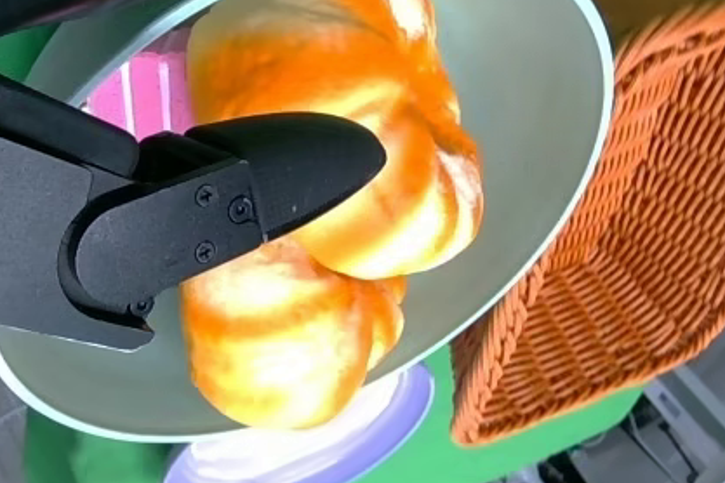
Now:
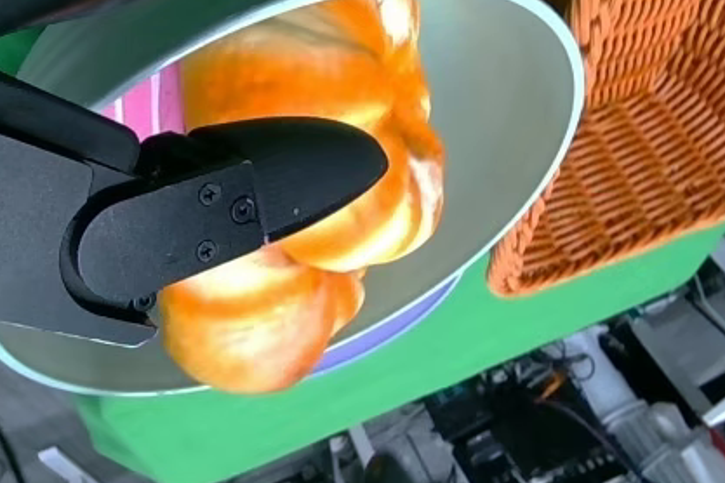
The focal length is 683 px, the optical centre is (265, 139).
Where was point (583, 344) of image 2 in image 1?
[523, 474]
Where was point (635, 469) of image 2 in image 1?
out of view
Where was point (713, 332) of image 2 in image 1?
[648, 464]
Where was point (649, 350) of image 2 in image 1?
[587, 480]
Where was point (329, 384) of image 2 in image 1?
out of view
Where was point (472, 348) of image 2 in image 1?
out of view
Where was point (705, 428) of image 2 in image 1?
out of view
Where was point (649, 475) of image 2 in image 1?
out of view
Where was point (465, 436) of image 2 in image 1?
out of view
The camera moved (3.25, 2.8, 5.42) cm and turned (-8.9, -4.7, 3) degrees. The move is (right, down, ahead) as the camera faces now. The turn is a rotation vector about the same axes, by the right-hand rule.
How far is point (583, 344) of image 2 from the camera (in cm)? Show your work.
Match in image 1: (523, 474)
Lens distortion: small
Corrected for the turn = (523, 474) rotated by (8.9, 4.7, -3) degrees = (586, 345)
Parallax in x = 586 - 583 = 3 px, too small to triangulate
Estimated depth: about 256.7 cm
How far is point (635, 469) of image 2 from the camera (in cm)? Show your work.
Match in image 1: out of view, so can't triangulate
Estimated depth: about 236.6 cm
